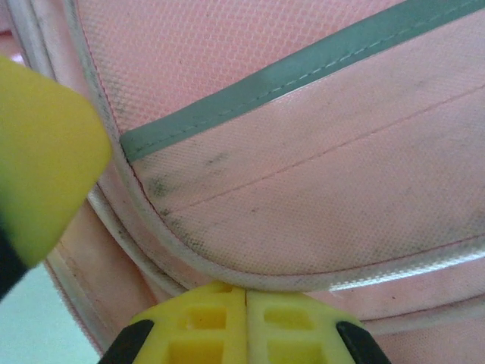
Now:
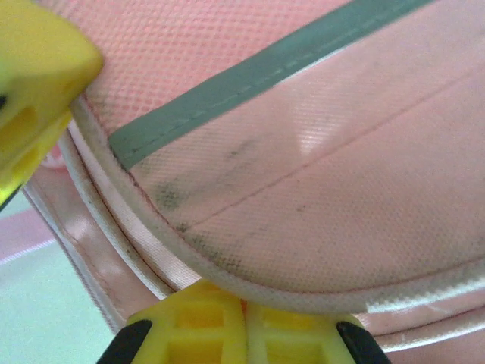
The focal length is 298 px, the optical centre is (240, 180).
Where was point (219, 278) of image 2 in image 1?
moved
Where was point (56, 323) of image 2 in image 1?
[21, 299]
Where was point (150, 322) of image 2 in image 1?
on the gripper
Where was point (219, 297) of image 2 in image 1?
moved
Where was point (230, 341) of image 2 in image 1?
on the gripper
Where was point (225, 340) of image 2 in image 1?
on the gripper
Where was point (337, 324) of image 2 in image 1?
on the gripper
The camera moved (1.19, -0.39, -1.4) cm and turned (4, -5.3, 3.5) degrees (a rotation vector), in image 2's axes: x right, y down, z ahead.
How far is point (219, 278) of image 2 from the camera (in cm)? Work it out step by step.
Same point in image 1: it moved, so can't triangulate
Depth ≈ 6.9 cm
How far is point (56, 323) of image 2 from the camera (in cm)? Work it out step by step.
Same point in image 1: (21, 299)
Lens distortion: small
Corrected for the turn = (21, 299) rotated by (-4, 5.3, -3.5) degrees = (63, 328)
Disparity in x = 63 − 56 = 7 px, too small to triangulate
Depth ≈ 17.0 cm
